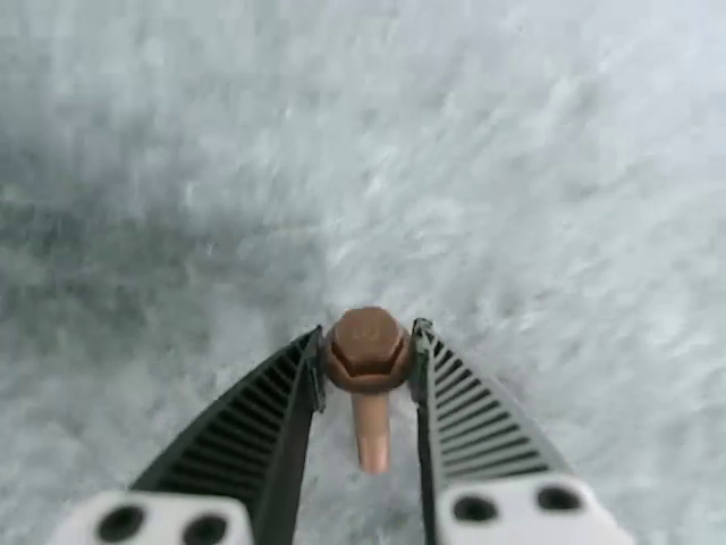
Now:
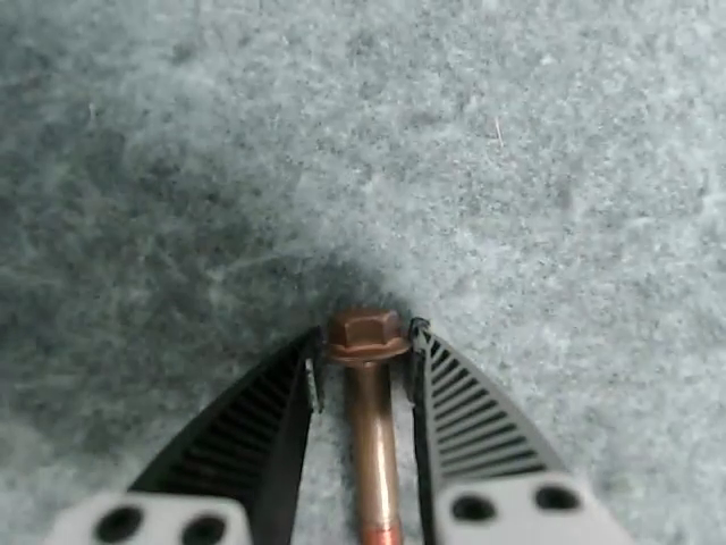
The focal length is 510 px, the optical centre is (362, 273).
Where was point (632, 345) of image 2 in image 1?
[510, 209]
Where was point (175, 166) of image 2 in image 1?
[146, 126]
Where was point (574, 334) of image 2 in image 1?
[463, 206]
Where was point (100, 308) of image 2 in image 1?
[112, 227]
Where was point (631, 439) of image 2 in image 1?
[523, 277]
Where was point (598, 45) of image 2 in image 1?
out of view
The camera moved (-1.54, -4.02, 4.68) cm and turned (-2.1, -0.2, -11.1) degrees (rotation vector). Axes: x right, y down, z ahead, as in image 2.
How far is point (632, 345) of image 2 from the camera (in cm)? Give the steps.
Same point in image 1: (510, 209)
Lens distortion: small
With the camera's turn undone = (510, 209) rotated by (2.1, 0.2, 11.1) degrees = (524, 220)
Shift in y = 220 - 345 = -125 px
Pixels from centre = 220 - 273 = -53 px
Depth = (focal length * move down - pixels from centre * move ahead) / shift = (510 * (-4.02) - (-53) * 4.68) / (-125) = (-2050.2 - (-248.04)) / (-125) = -1802.16 / (-125) = 14.4 cm
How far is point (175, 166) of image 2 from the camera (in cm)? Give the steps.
Same point in image 1: (146, 126)
Lens distortion: small
With the camera's turn undone = (146, 126) rotated by (2.1, 0.2, 11.1) degrees = (180, 67)
Shift in y = 67 - 166 = -99 px
Pixels from centre = 67 - 273 = -206 px
Depth = (focal length * move down - pixels from centre * move ahead) / shift = (510 * (-4.02) - (-206) * 4.68) / (-99) = (-2050.2 - (-964.08)) / (-99) = -1086.12 / (-99) = 11.0 cm
